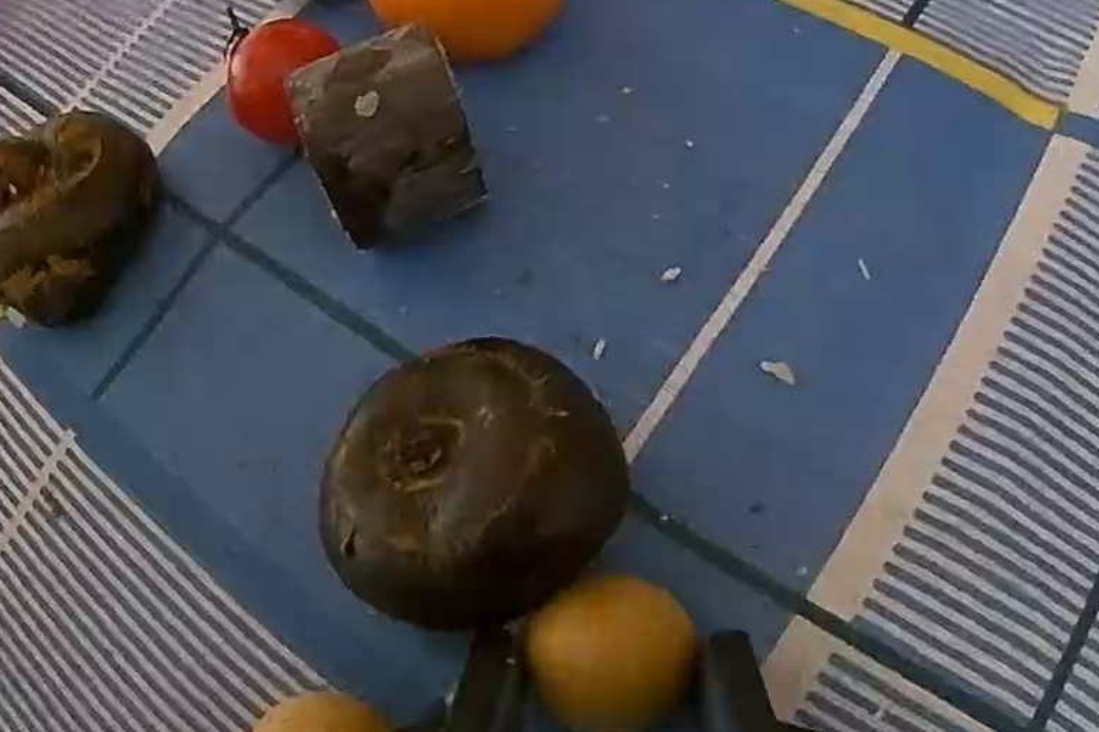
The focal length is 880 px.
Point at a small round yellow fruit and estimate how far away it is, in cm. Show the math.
Position in the image: (607, 646)
Endpoints: (544, 705), (679, 604)
Apparent size = √((679 − 544)² + (705 − 604)²) = 169 px
Real size ≈ 2.2 cm
Depth = focal length × real size / apparent size = 880 × 2.2 / 169 = 11.5 cm
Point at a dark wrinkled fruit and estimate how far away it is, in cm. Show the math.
Position in the image: (479, 471)
Endpoints: (343, 582), (590, 392)
Apparent size = √((590 − 343)² + (582 − 392)²) = 312 px
Real size ≈ 4.3 cm
Depth = focal length × real size / apparent size = 880 × 4.3 / 312 = 12.1 cm
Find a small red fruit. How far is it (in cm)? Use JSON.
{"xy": [280, 43], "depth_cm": 15.1}
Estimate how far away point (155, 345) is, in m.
0.16
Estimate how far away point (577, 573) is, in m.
0.12
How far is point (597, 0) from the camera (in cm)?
17.2
